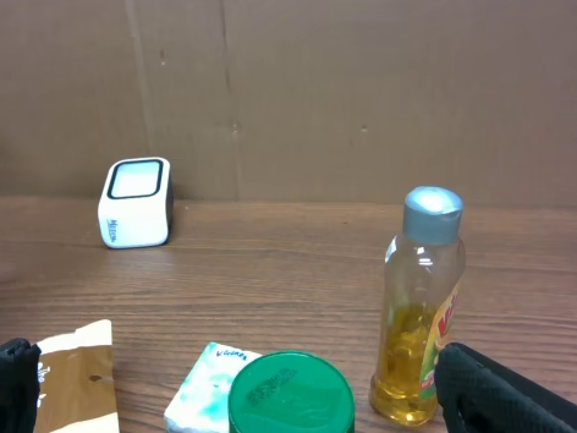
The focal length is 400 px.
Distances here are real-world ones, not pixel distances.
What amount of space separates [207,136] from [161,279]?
259 mm

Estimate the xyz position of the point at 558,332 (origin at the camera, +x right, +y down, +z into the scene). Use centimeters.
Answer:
(23.5, 10.1, 37.1)

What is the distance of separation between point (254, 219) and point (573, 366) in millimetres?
388

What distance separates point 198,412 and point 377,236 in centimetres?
33.8

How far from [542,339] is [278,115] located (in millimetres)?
412

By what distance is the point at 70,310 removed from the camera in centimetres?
40.0

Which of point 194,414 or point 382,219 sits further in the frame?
point 382,219

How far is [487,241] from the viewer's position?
51.4 centimetres

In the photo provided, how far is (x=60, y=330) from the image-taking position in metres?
0.37

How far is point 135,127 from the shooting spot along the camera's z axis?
2.042ft

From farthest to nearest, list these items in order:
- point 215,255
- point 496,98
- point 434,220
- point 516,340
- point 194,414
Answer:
point 496,98
point 215,255
point 516,340
point 194,414
point 434,220

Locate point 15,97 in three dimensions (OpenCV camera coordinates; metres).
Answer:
(-0.465, -0.204, 0.626)

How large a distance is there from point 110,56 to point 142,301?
392 millimetres

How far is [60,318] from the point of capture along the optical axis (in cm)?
38.7

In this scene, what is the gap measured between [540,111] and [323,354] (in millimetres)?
436

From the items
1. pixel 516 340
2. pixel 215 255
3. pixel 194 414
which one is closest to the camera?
pixel 194 414

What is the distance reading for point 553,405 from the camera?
7.0 centimetres

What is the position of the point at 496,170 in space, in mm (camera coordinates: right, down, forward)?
(288, -64, 583)

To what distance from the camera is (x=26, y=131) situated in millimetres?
651

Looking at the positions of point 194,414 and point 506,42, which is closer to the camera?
point 194,414

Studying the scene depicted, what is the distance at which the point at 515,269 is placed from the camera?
1.503 ft

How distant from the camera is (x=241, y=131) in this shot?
603 millimetres

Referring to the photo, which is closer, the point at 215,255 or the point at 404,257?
the point at 404,257
